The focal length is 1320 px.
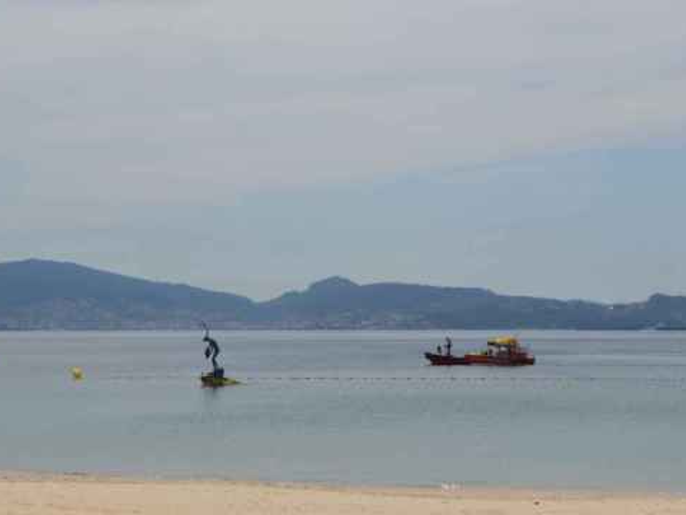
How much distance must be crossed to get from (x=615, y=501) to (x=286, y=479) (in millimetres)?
12855

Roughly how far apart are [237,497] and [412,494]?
17.6 feet

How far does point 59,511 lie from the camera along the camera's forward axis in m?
28.1

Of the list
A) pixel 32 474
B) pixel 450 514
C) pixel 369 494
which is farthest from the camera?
pixel 32 474

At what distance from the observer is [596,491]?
128ft

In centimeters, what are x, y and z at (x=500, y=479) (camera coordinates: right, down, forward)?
(519, 731, 4341)

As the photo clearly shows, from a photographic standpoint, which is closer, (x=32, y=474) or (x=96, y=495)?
(x=96, y=495)

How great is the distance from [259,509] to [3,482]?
1007 centimetres

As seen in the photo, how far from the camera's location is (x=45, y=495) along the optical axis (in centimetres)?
3140

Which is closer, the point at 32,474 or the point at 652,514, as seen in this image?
the point at 652,514

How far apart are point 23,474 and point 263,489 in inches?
471

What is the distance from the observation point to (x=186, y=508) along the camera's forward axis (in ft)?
96.0

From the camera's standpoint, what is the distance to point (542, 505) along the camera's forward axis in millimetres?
31880

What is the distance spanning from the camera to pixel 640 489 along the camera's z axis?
40669 mm

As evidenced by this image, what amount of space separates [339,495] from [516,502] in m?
4.50

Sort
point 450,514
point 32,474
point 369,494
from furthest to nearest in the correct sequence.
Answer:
1. point 32,474
2. point 369,494
3. point 450,514

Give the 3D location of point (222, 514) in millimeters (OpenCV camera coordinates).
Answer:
(-2579, 5482, 28232)

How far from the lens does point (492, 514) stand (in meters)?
29.0

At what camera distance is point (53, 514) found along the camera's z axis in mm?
27485

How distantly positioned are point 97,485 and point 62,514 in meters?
7.47

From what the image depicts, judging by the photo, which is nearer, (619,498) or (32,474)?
(619,498)

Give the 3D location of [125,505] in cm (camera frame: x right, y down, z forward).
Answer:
(-488, 555, 2959)

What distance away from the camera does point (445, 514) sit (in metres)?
29.1
